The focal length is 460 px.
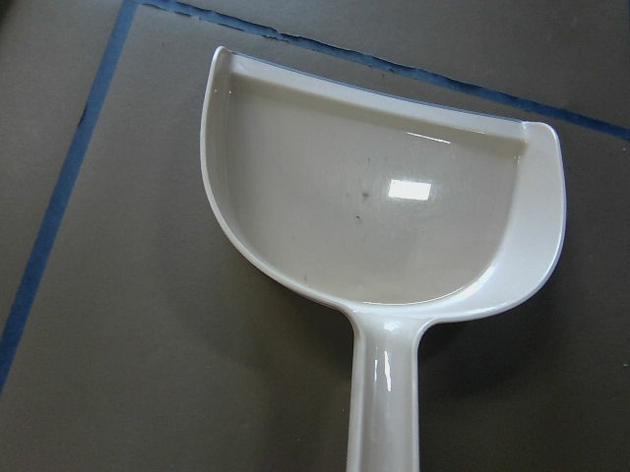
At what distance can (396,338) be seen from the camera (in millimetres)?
231

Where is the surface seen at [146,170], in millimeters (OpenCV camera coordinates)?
(-109, -44, 294)

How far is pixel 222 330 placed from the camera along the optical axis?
0.919ft

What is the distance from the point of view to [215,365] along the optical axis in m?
0.275

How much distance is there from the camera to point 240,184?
0.982 ft

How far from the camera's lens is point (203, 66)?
316 mm

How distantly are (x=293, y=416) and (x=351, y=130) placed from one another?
0.192m

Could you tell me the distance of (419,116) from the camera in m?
0.327

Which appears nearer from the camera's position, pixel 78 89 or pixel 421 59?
pixel 78 89

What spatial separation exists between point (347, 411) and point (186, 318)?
0.114 meters

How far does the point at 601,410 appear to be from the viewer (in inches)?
12.32

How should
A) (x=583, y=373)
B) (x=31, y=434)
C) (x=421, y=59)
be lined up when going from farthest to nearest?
1. (x=421, y=59)
2. (x=583, y=373)
3. (x=31, y=434)

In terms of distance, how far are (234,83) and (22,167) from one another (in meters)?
0.143

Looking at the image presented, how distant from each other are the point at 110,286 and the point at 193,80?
5.83 inches

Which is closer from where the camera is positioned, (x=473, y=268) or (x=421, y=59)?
(x=473, y=268)

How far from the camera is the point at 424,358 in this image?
0.978 feet

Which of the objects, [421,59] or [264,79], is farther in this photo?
[421,59]

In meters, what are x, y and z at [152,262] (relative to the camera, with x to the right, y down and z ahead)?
(-0.101, 0.014, 0.282)

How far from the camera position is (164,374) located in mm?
268

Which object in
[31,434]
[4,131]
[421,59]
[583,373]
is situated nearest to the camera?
[31,434]

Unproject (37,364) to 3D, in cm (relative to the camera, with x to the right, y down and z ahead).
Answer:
(-15.7, 7.1, 25.8)

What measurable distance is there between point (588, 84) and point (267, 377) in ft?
1.143

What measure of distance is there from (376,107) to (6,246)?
0.250 meters
